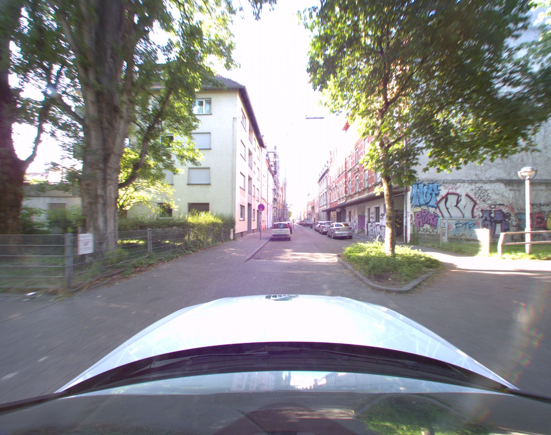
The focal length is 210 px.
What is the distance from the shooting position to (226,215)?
52.3 ft

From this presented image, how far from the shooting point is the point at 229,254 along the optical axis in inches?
353

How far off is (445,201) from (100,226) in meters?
17.4

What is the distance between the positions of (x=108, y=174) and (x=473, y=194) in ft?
61.4

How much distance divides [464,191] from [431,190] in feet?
6.90

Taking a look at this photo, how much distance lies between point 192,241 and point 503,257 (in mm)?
12738

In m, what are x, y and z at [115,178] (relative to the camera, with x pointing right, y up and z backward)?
(-4.77, 1.07, -6.00)

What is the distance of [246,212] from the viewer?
20.0 metres

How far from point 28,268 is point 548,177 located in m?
25.2

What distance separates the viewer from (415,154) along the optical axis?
20.3 feet

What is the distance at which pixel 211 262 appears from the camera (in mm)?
7168

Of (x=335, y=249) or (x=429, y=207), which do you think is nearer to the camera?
(x=335, y=249)

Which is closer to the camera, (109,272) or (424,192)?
(109,272)

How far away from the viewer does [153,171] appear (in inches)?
301

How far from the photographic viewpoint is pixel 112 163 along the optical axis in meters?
5.87

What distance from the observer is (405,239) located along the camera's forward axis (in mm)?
13676

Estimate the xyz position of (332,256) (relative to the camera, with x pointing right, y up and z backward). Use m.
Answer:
(2.39, -1.78, -9.24)

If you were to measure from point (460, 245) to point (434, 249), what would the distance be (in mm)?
1462

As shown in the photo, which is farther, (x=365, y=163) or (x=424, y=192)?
(x=424, y=192)

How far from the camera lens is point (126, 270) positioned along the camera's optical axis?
539 cm

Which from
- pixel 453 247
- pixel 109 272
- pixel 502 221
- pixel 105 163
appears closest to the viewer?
pixel 109 272

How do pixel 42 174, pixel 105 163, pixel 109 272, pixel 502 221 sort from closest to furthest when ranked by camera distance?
1. pixel 109 272
2. pixel 105 163
3. pixel 42 174
4. pixel 502 221

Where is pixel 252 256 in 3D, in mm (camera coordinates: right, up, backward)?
(-1221, -1816, -9460)
